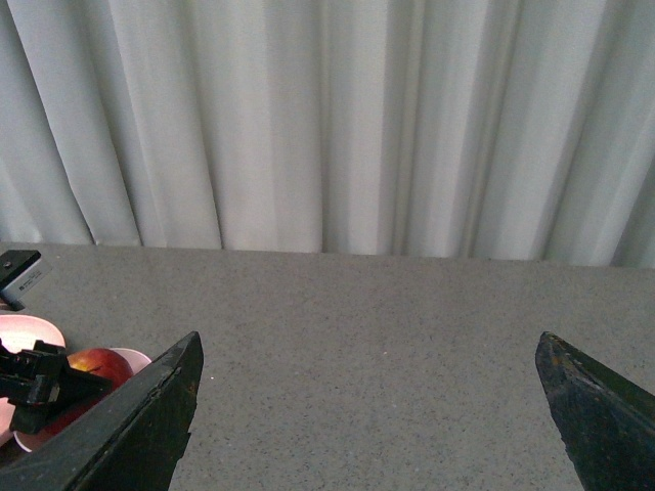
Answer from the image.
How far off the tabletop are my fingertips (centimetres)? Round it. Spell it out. Twenty-nine centimetres
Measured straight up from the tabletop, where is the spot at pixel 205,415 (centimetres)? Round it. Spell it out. Zero centimetres
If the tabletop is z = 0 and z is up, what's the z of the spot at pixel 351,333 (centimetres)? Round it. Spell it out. Zero centimetres
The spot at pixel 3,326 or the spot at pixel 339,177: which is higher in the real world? The spot at pixel 339,177
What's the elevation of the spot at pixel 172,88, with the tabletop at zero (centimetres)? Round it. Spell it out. Twenty-seven centimetres
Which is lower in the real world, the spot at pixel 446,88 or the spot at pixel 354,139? The spot at pixel 354,139
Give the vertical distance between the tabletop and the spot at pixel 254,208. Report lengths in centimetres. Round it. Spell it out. Eight centimetres
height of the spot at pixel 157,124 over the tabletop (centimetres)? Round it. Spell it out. Twenty-two centimetres
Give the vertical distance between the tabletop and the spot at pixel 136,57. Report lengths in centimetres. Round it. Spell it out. Thirty-one centimetres
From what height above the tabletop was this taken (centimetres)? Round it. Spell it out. Thirty-six centimetres
